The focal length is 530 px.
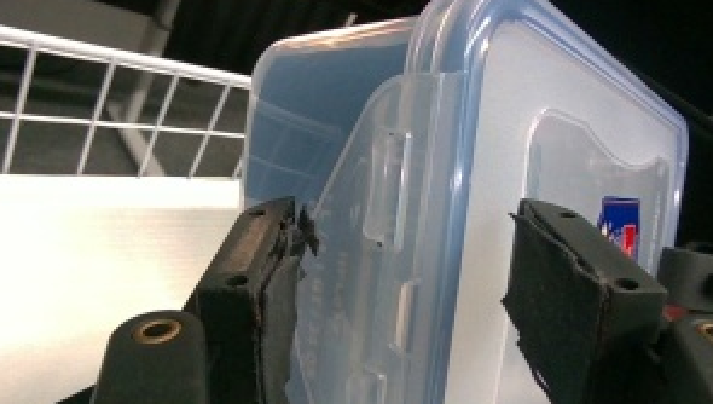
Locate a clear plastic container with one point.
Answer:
[474, 252]

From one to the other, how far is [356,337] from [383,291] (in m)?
0.013

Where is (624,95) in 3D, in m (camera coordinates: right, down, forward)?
(0.105, -0.041, 0.206)

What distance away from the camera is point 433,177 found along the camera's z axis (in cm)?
9.4

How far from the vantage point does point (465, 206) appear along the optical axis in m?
0.095

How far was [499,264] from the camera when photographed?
0.403 feet

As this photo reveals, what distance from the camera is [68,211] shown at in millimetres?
179

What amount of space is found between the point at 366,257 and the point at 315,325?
0.095 feet

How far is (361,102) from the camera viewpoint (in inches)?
4.25

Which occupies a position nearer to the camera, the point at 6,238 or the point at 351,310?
the point at 351,310

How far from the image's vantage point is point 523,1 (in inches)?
4.54

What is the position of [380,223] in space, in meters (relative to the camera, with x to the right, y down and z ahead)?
(0.005, 0.004, 0.099)

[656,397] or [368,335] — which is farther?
[368,335]

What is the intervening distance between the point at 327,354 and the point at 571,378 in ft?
0.181

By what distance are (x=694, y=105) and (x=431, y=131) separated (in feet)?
4.069

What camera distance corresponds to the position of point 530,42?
0.127 metres

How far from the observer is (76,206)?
0.182 meters

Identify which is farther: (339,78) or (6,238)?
(6,238)
